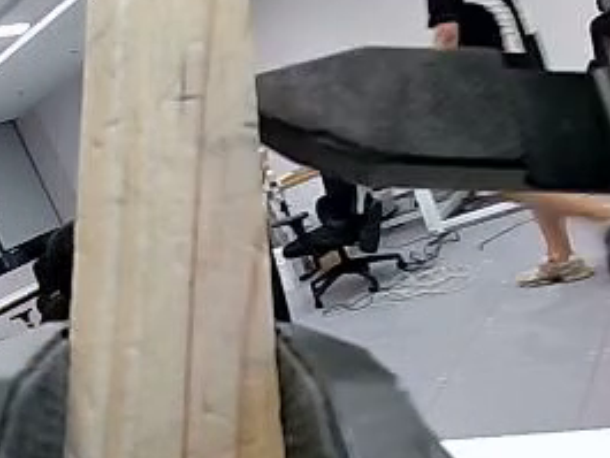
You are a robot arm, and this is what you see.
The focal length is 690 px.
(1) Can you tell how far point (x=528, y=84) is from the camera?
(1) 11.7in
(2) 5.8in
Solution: (2) 5.8in
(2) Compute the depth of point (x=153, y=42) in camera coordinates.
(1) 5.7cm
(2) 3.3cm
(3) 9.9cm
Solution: (3) 9.9cm
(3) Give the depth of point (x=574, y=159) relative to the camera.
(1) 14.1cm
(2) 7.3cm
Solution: (1) 14.1cm
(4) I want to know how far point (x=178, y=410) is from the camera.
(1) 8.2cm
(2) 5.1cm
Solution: (1) 8.2cm
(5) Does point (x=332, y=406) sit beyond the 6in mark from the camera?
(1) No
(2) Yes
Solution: (1) No
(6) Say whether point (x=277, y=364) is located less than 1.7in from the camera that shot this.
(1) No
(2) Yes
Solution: (1) No
